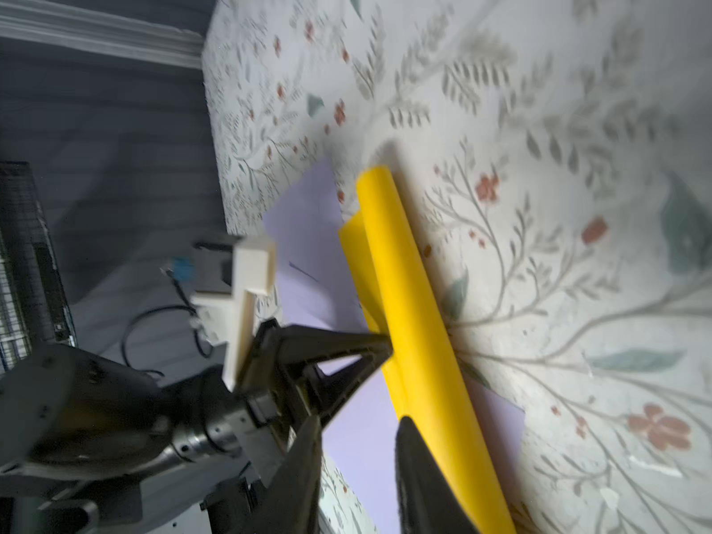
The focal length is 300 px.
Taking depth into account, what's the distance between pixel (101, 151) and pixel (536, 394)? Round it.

0.78 m.

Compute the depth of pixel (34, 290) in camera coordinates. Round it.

0.52 m.

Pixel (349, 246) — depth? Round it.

0.25 m.

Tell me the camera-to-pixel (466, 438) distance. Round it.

0.15 m.

